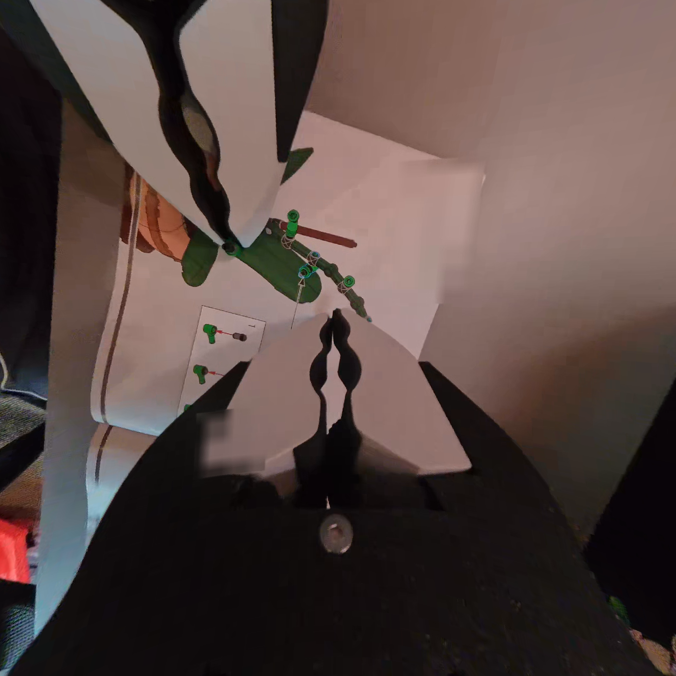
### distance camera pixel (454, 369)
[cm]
17.4

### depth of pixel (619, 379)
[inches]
7.0

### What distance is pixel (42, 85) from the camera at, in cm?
24.3

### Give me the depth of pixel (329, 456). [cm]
18.0

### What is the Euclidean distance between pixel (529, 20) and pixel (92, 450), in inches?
13.2

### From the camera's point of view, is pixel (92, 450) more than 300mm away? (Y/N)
N

